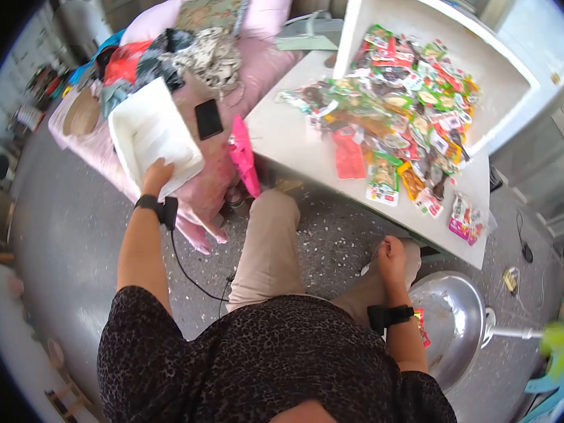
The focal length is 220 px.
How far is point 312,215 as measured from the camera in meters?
0.947

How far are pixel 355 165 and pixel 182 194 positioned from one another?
455 mm

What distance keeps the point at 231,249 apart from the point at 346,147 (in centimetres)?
64.1

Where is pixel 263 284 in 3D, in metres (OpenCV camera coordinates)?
(-0.042, 0.159, 0.456)

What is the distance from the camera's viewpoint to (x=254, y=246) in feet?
1.572

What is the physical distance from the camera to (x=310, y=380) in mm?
171

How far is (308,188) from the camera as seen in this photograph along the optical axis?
0.968m

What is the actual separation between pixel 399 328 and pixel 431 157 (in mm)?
428

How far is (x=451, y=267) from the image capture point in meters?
0.858

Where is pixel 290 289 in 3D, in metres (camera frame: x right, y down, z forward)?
(0.017, 0.176, 0.470)

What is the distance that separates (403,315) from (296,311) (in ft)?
0.795

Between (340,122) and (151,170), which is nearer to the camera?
(151,170)

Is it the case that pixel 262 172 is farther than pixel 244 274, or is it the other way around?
pixel 262 172

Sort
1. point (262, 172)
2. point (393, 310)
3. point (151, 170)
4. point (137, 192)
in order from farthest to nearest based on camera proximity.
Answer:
point (262, 172) > point (137, 192) > point (151, 170) > point (393, 310)

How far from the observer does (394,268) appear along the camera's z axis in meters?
0.402

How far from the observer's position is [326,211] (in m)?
0.950

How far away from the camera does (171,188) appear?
51.6cm

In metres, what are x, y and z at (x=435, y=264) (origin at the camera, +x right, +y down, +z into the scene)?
(0.756, 0.264, 0.851)

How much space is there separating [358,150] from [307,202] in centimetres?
48.1

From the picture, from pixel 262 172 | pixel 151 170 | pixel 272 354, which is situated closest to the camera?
pixel 272 354

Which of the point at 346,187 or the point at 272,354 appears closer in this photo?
the point at 272,354

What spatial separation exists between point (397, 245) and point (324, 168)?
0.246 metres

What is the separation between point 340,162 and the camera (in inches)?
19.33
